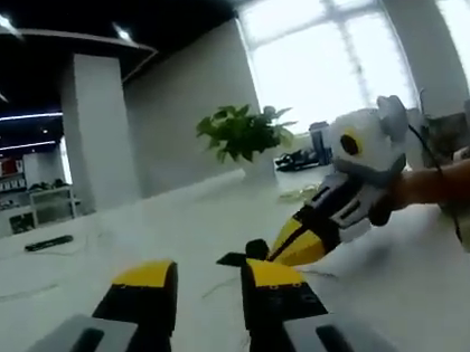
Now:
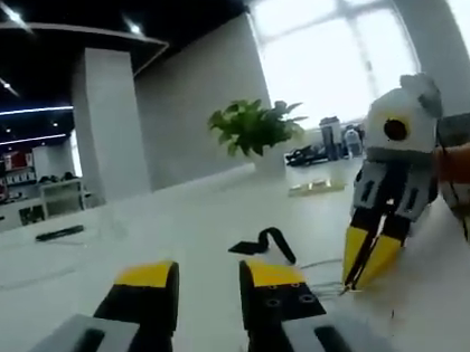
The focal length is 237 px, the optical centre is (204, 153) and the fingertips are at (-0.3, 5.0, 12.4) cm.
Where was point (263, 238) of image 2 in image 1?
[252, 248]
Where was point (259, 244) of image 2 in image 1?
[245, 255]
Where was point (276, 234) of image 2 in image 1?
[263, 245]
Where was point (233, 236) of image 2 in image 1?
[222, 245]
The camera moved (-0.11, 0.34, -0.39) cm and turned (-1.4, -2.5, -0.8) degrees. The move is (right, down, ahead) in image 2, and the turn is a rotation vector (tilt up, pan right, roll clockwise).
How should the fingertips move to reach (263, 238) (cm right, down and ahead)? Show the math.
In image 1: (252, 248)
Lens distortion: small
Without the rotation = (252, 248) rotated by (1.4, 2.5, 0.8) degrees = (261, 243)
Parallax in y = 243 - 238 = 5 px, too small to triangulate
Depth ≈ 29.3 cm
Right of the camera ≈ 7.8 cm
Down from the camera ≈ 11.2 cm
From the fingertips = (right, down, depth) - fingertips = (7.8, 11.2, 29.3) - (-0.3, 5.0, 12.4) = (8.1, 6.2, 16.9) cm
If I closed now, would that point be between the fingertips? no
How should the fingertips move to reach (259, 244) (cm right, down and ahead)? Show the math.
In image 1: (245, 255)
Lens distortion: small
Without the rotation = (245, 255) rotated by (1.4, 2.5, 0.8) degrees = (254, 250)
Parallax in y = 250 - 244 = 6 px, too small to triangulate
Depth ≈ 29.5 cm
Right of the camera ≈ 7.3 cm
Down from the camera ≈ 12.1 cm
From the fingertips = (right, down, depth) - fingertips = (7.3, 12.1, 29.5) - (-0.3, 5.0, 12.4) = (7.6, 7.1, 17.1) cm
If I closed now, would that point be between the fingertips? no
